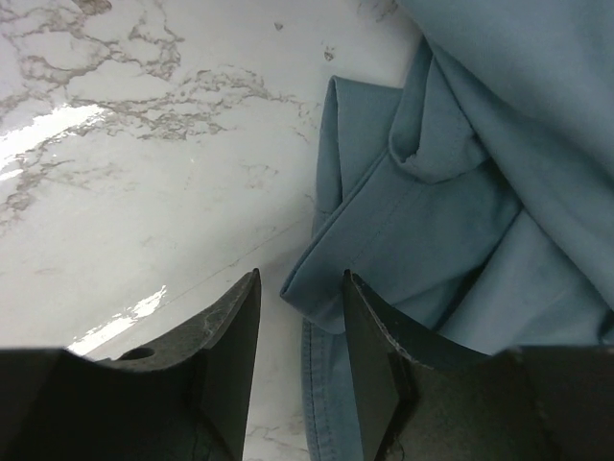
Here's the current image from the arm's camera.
For pixel (102, 255) and pixel (570, 290), whose distance to the camera is larger? pixel (570, 290)
Checking: how far is pixel (306, 271) from my camera right now? Measure in centimeters. 14.3 cm
Say the depth of pixel (564, 59). Measure in centimeters. 11.5 cm
What's the camera's distance to pixel (164, 75)? Measure in centimeters. 13.8 cm
depth of pixel (150, 238)
Measure in centimeters. 14.4 cm
I need the actual distance from pixel (390, 116) to pixel (306, 271), not the on-screen one. Measure in centimeters. 7.1 cm
